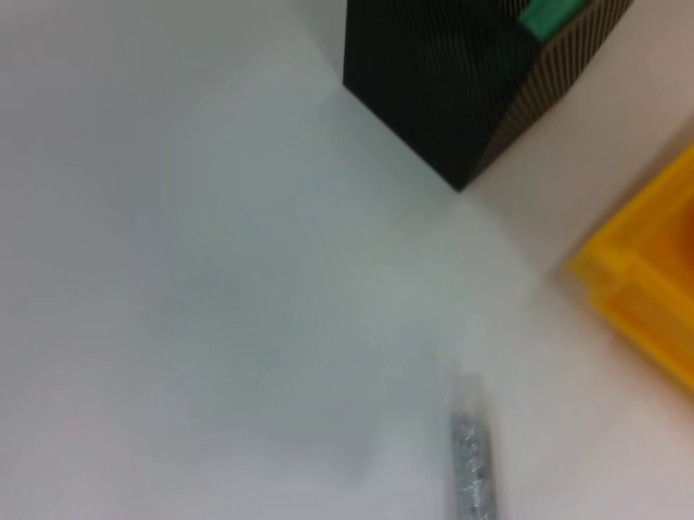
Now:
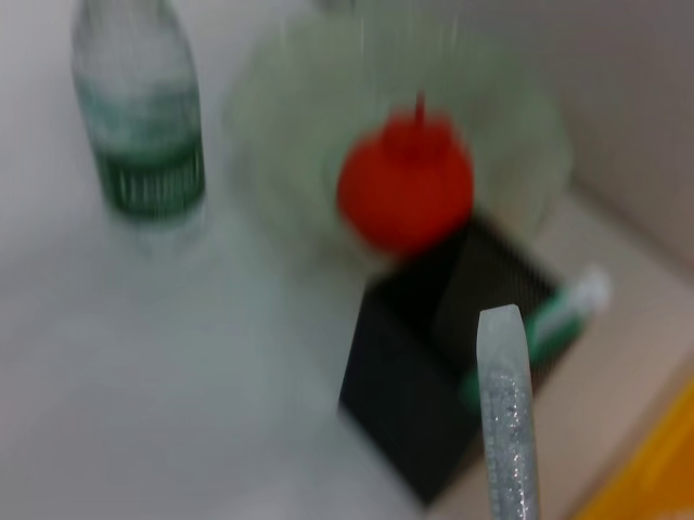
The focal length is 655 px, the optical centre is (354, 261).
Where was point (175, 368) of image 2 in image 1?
[128, 88]
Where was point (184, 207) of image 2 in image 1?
out of view
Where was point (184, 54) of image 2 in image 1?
out of view
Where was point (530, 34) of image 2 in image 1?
out of view
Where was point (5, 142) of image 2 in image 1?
out of view
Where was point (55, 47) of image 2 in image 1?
out of view
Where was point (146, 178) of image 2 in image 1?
out of view
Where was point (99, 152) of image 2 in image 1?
out of view
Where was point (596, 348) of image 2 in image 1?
[672, 22]
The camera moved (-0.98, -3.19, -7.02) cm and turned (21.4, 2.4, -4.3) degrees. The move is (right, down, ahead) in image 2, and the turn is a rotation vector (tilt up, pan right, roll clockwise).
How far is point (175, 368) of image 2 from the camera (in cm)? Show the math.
Same point in image 1: (128, 88)
Lens distortion: small
With the camera's turn undone = (128, 88) rotated by (-21.4, -2.4, 4.3) degrees = (109, 319)
Disparity in x = 109 − 175 = -66 px
Pixels from centre = 109 − 354 = -245 px
Depth = (focal length × move right − pixels from centre × move ahead) / disparity = (655 × (-0.98) − (-245) × (-7.02)) / (-66) = (-641.9 − 1719.9) / (-66) = -2361.8 / (-66) = 35.8 cm
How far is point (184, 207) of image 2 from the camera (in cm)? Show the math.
Same point in image 1: out of view, so can't triangulate
Depth by eye ≈ 38.3 cm
